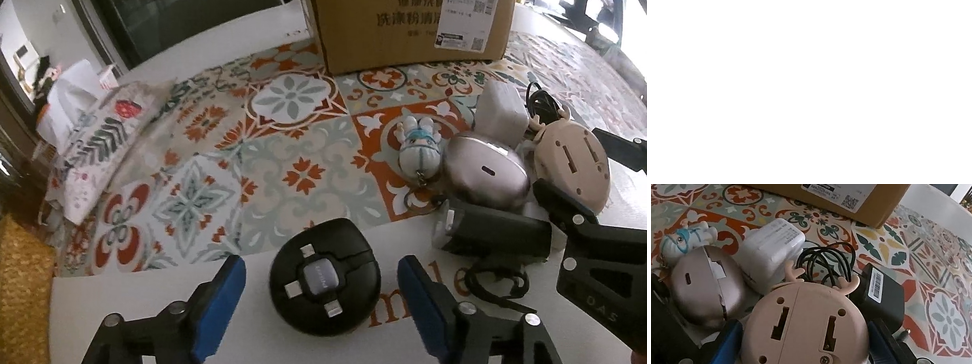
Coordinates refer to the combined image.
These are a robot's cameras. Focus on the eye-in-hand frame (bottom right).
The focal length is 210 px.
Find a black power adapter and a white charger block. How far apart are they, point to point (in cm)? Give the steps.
Black power adapter: at (881, 296), depth ≈ 15.1 cm
White charger block: at (774, 250), depth ≈ 13.1 cm
Gap across the image ≈ 8.4 cm
Depth gap = 15.1 − 13.1 = 2.0 cm
Total distance = √(gap across the image² + depth gap²) = √(8.4² + 2.0²) = 8.6 cm
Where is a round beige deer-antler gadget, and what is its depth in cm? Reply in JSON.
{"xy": [805, 340], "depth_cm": 10.0}
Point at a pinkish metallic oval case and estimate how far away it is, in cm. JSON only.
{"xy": [708, 293], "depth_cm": 11.7}
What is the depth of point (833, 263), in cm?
19.8
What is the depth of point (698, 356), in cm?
7.8
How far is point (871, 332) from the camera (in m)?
0.105
